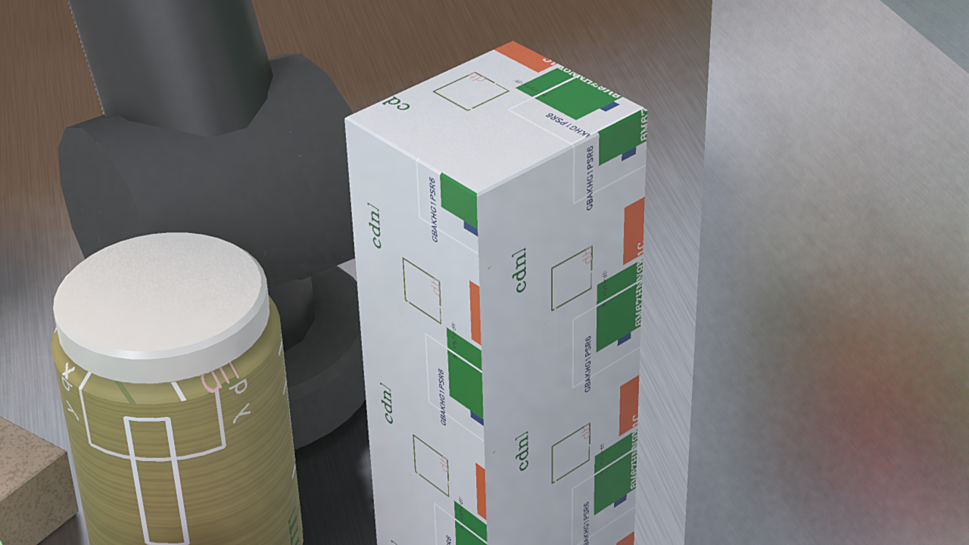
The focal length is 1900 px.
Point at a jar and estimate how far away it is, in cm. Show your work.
Location: (176, 395)
Endpoints: (63, 406), (286, 383)
Size in pixels = sqrt((286 - 63)^2 + (406 - 383)^2) = 224 px
Real size: about 8.4 cm
Depth = focal length * real size / size in pixels = 1900 * 8.4 / 224 = 71.2 cm
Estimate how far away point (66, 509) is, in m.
0.804
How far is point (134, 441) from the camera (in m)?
0.698
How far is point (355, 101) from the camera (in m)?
1.089
